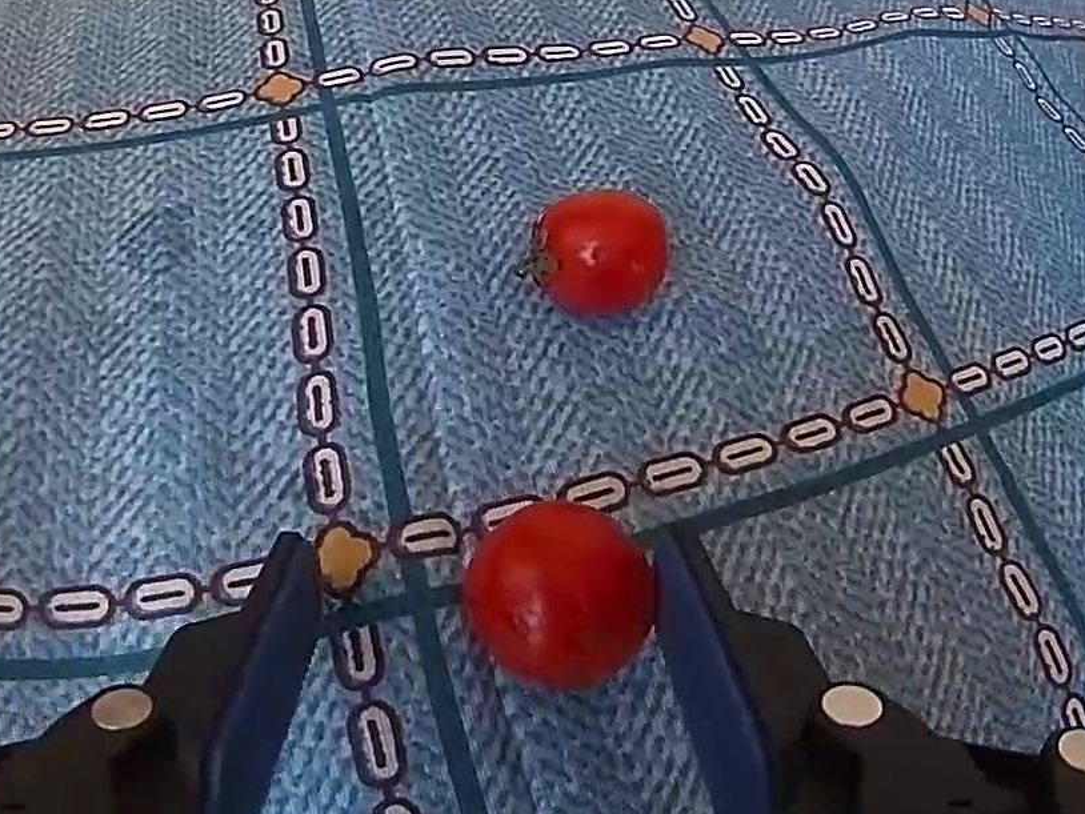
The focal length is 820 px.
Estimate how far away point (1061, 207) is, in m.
0.202
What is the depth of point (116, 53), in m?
0.210
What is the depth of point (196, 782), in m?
0.067
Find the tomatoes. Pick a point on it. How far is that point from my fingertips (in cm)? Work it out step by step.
Where the fingertips would meet: at (485, 554), depth ≈ 13.1 cm
Tomatoes: at (599, 251), depth ≈ 15.7 cm
Forward = object depth - fingertip depth = 15.7 - 13.1 = 2.6 cm
Right of the fingertips ≈ 2.2 cm
Down from the fingertips ≈ -5.2 cm
Total distance = sqrt(forward^2 + right^2 + down^2) = sqrt(2.6^2 + 2.2^2 + (-5.2)^2) = 6.2 cm
